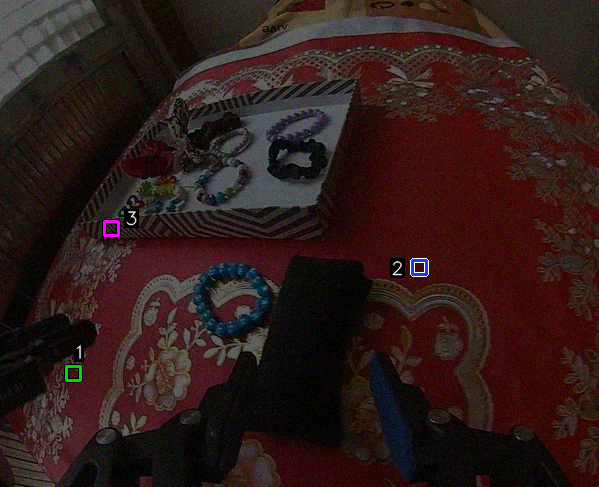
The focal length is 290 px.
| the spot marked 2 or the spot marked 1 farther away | spot marked 1 |
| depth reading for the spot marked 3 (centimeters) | 29 |
